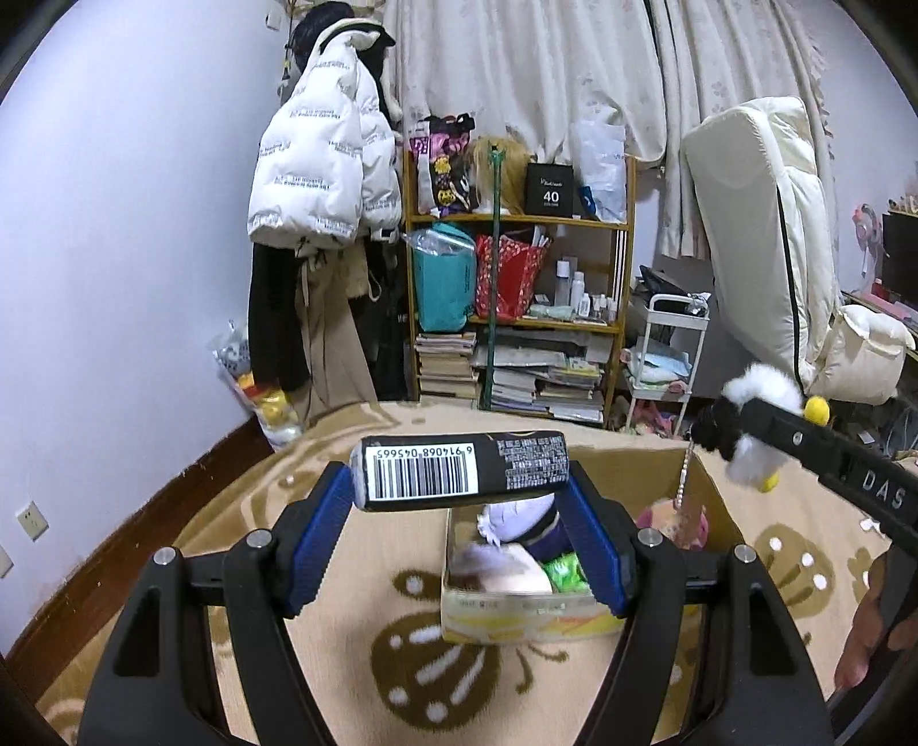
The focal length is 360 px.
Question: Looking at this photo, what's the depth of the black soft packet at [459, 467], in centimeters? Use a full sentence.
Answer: The range from the camera to the black soft packet at [459, 467] is 9.4 cm.

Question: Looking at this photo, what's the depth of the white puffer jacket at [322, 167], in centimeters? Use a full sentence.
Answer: The range from the camera to the white puffer jacket at [322, 167] is 68.8 cm.

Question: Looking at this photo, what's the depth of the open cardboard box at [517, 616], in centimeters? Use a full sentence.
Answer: The range from the camera to the open cardboard box at [517, 616] is 19.9 cm.

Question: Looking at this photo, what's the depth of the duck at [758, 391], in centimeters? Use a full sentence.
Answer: The range from the camera to the duck at [758, 391] is 12.4 cm.

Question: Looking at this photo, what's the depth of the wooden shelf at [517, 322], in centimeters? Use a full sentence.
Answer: The range from the camera to the wooden shelf at [517, 322] is 107.7 cm.

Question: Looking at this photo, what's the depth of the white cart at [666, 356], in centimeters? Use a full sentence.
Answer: The range from the camera to the white cart at [666, 356] is 97.1 cm.

